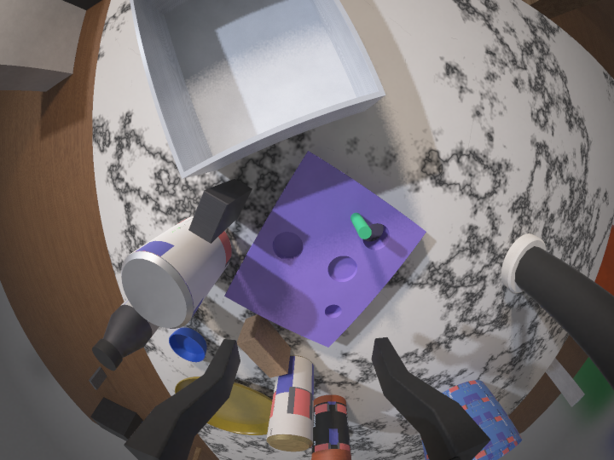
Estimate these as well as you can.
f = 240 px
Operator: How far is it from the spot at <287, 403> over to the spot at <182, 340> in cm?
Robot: 19.1
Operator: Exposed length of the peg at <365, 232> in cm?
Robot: 4.3
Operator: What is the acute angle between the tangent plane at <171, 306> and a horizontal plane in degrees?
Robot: 0
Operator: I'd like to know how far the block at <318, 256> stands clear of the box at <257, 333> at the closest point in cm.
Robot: 1.2
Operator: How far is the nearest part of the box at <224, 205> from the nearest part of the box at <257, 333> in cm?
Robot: 12.4
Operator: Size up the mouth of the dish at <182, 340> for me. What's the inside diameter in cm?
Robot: 5.8
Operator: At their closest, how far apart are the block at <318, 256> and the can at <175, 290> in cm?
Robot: 1.3
